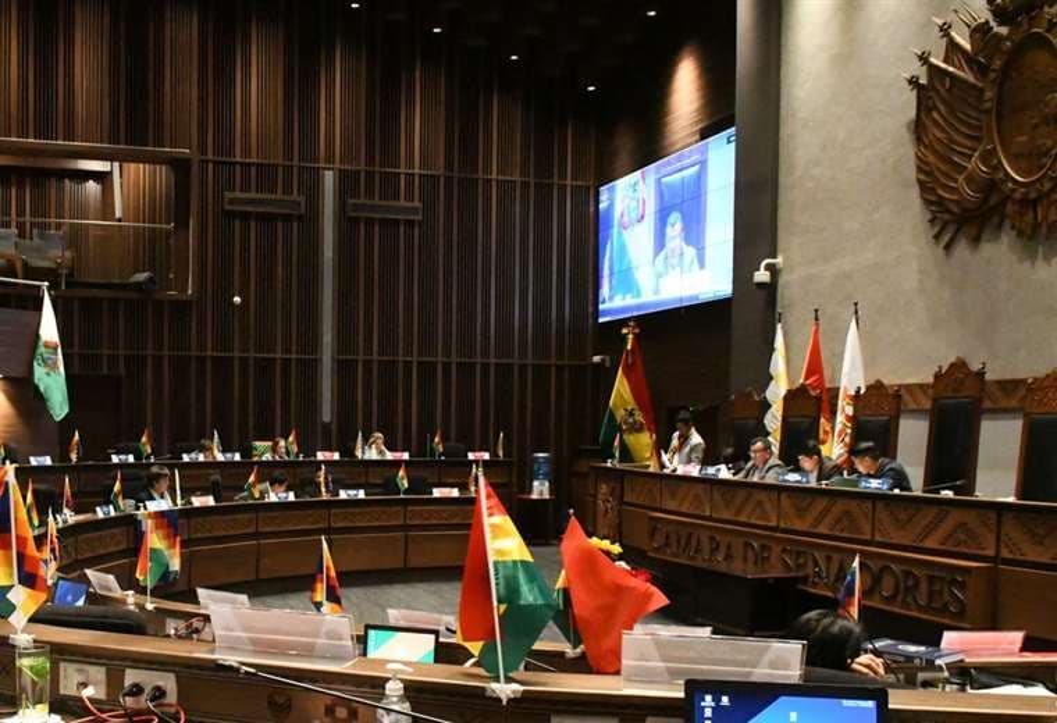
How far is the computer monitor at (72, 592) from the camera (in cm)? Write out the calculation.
Edge pixels: (52, 592), (88, 592)
Physical size ≈ 14.5 cm
Size in pixels = 88 - 52 = 36 px
Focal length ≈ 1030 px
Distance from the camera = focal length × physical size / size in pixels = 1030 × 14.5 / 36 = 414.9 cm
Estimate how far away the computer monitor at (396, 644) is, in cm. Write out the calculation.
Edge pixels: (363, 641), (437, 647)
Physical size ≈ 20.9 cm
Size in pixels = √((437 - 363)² + (647 - 641)²) = 74 px
Distance from the camera = focal length × physical size / size in pixels = 1030 × 20.9 / 74 = 290.9 cm
